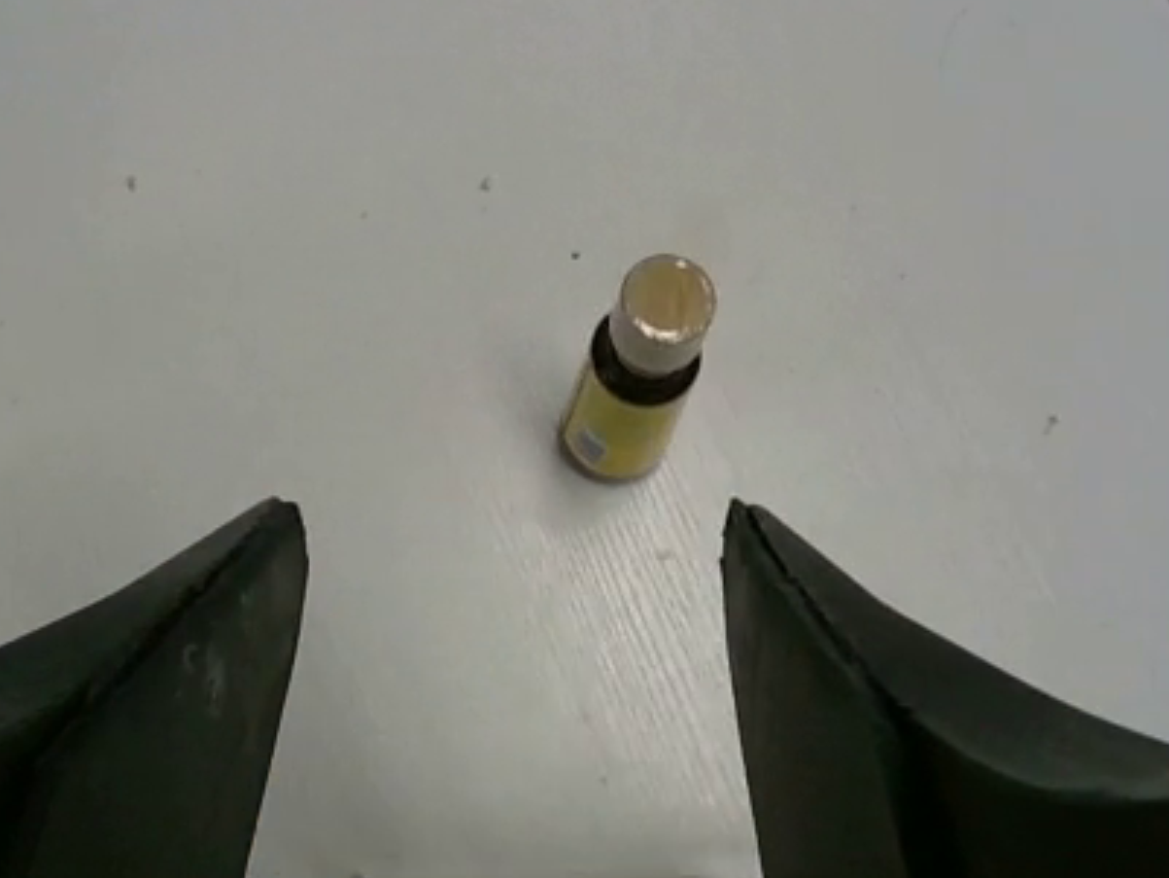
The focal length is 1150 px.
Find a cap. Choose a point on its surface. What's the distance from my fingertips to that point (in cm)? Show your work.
Where the fingertips would meet: at (512, 529), depth ≈ 14.9 cm
Cap: at (666, 296), depth ≈ 32.9 cm
Ahead = object depth - fingertip depth = 32.9 - 14.9 = 18.0 cm
Right of the fingertips ≈ 3.7 cm
Down from the fingertips ≈ -4.7 cm
Total distance = √(ahead² + right² + down²) = √(18.0² + 3.7² + (-4.7)²) = 19.0 cm
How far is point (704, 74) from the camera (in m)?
0.524
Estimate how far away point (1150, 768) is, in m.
0.068
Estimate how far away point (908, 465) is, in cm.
47.8
